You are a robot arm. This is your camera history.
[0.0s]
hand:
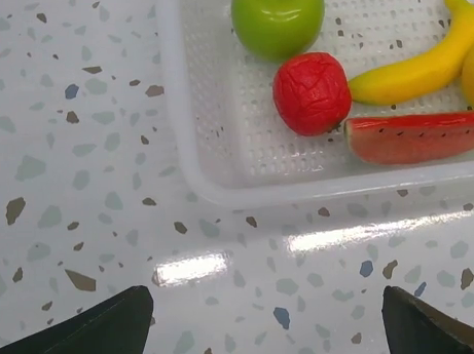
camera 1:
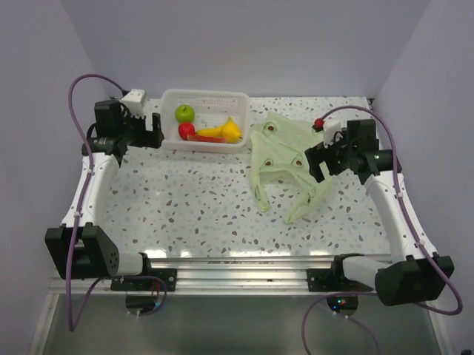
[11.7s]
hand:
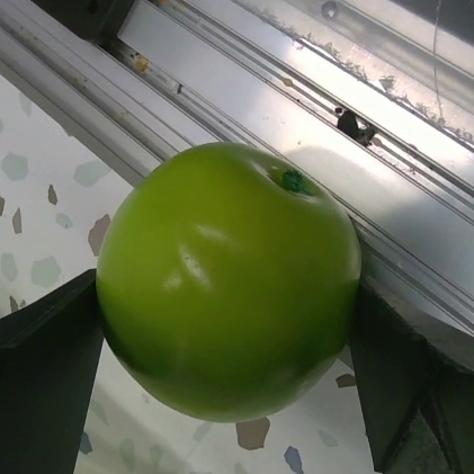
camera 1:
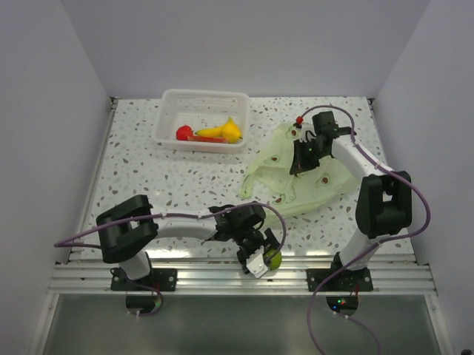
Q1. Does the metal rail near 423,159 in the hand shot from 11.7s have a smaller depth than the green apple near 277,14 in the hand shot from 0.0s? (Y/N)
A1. Y.

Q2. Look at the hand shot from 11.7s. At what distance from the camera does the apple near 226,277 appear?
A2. 4.0in.

